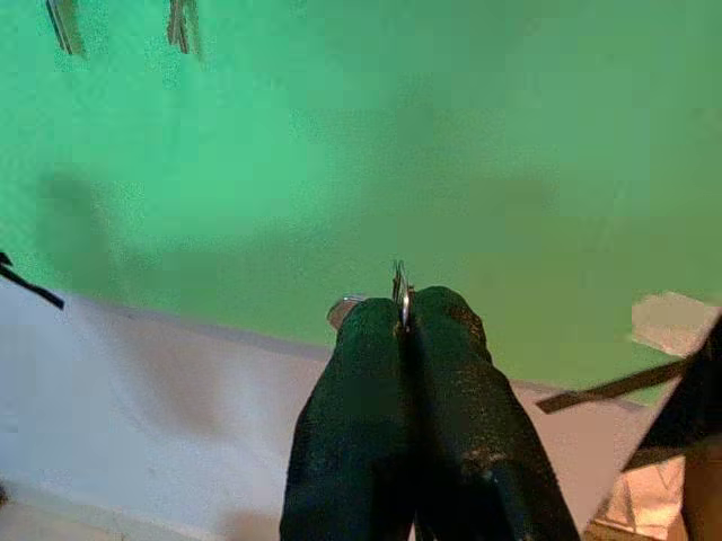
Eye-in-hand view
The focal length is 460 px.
(1) Which of the spot at pixel (x=481, y=44) and the spot at pixel (x=509, y=205) is the camera farther from?
Solution: the spot at pixel (x=509, y=205)
(2) The spot at pixel (x=320, y=223) vs the spot at pixel (x=402, y=104), which is nearer the lens?
Solution: Looks like the spot at pixel (x=402, y=104).
(3) camera to the spot at pixel (x=639, y=135) distance pls
Solution: 20.8 cm or so.
(4) If I drew a straight line from the spot at pixel (x=600, y=18) to the spot at pixel (x=320, y=223), how long would it be?
Solution: It's about 17.5 cm.
(5) What depth would a depth sensor at the camera report for the spot at pixel (x=600, y=18)?
Solution: About 18.7 cm.
